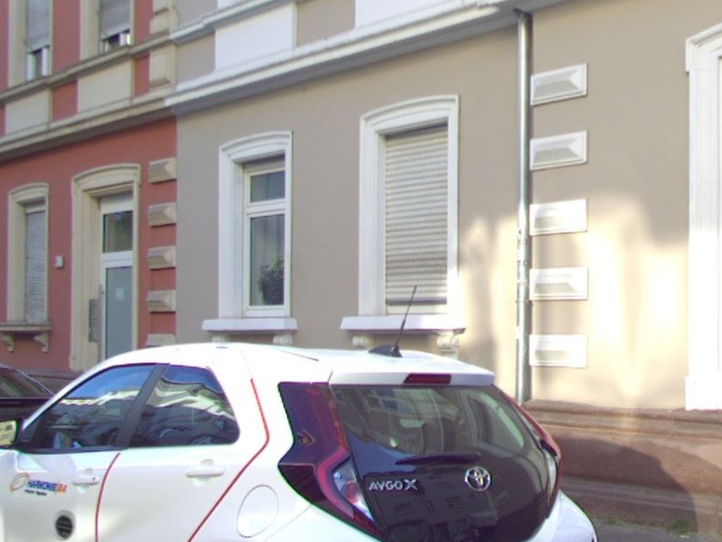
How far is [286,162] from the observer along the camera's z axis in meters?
10.3

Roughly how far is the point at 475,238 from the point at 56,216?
7.89 metres

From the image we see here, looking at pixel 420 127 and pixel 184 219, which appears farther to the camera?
pixel 184 219

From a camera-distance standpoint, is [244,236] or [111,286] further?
[111,286]

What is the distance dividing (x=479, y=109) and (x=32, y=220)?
9.04 metres

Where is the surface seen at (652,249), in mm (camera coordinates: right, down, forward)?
(2196, -159, 6654)

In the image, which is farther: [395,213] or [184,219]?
[184,219]

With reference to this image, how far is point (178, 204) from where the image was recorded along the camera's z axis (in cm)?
1177

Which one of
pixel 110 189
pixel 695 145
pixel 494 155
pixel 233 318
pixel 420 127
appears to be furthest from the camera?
pixel 110 189

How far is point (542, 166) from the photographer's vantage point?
7.43 meters

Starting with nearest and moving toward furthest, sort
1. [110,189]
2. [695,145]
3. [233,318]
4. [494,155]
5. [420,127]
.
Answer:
[695,145], [494,155], [420,127], [233,318], [110,189]

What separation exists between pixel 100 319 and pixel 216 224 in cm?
327

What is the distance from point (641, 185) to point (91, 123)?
840 centimetres

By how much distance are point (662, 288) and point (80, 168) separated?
30.9 feet

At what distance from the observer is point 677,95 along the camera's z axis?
6.57 m

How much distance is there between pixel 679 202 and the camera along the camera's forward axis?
653 cm

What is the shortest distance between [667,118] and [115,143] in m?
8.36

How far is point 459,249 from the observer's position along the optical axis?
832cm

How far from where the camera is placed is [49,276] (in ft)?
46.2

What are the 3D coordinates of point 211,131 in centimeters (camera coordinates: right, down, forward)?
(-172, -160, 1126)

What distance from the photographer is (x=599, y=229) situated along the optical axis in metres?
7.03

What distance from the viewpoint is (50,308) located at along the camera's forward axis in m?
14.0

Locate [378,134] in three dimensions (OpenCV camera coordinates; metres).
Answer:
(0.20, -1.33, 9.28)
